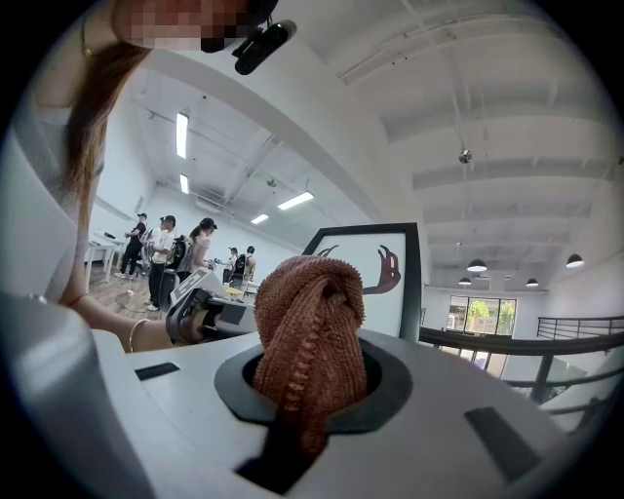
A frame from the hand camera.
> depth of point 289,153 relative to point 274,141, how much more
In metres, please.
About 0.41 m.
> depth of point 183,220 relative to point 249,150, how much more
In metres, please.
About 2.00 m.
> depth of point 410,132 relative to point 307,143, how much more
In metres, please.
About 0.73 m.
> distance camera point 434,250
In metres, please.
About 5.27 m.
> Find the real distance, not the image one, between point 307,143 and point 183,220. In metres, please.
About 6.58 m.
